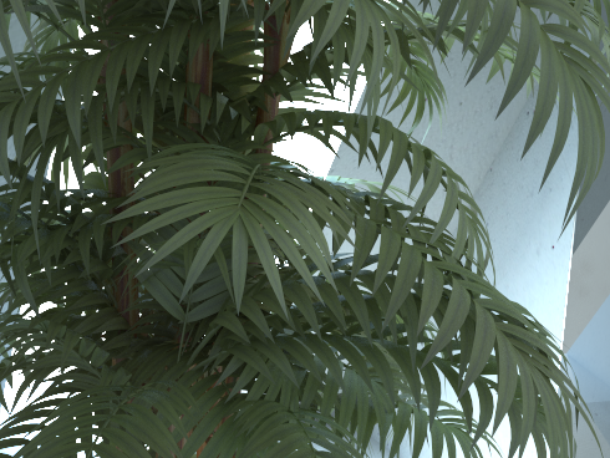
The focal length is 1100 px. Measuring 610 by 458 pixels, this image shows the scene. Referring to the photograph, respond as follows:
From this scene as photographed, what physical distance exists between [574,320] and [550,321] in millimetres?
86

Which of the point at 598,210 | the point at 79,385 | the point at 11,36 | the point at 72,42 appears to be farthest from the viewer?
the point at 598,210

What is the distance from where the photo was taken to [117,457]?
2.93ft

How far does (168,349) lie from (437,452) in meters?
0.30

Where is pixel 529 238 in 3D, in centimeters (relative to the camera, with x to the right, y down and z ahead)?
(53, 2, 264)

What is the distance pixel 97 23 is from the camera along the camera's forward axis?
3.64 ft

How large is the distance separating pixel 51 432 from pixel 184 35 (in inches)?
15.1

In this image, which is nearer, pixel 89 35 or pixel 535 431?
pixel 535 431

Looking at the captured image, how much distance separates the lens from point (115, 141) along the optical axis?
39.3 inches

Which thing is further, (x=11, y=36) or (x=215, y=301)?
(x=11, y=36)

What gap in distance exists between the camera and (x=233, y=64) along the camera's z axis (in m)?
1.16

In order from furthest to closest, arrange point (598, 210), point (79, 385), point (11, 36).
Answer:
point (598, 210)
point (11, 36)
point (79, 385)

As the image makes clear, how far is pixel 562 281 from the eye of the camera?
252 centimetres

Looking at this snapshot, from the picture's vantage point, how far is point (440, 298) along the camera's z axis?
0.91 meters

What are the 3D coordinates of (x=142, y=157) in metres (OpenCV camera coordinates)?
(-0.16, -0.07, 1.08)

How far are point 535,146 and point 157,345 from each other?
1.60 m

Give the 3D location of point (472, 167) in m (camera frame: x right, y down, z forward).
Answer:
(0.42, -0.15, 2.77)

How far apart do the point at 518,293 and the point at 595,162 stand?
1.89 meters

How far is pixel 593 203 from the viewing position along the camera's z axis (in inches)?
95.4

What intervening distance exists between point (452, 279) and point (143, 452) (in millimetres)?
297

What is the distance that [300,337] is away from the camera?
40.7 inches

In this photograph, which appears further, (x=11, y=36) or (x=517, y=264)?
(x=517, y=264)

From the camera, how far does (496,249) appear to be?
2768mm
